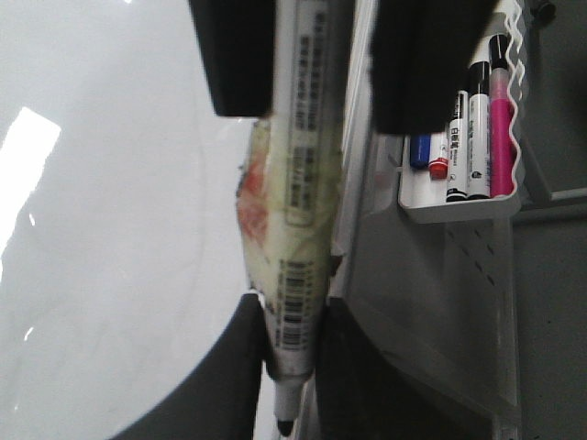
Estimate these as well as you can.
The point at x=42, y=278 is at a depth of 16.0 cm.
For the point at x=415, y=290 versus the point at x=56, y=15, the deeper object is the point at x=415, y=290.
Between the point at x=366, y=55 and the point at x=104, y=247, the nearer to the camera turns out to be the point at x=104, y=247.
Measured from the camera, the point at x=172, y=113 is 20.6 cm away.
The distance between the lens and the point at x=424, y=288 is 39.3 cm.
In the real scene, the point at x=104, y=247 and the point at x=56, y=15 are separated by 11.8 cm, point to point.
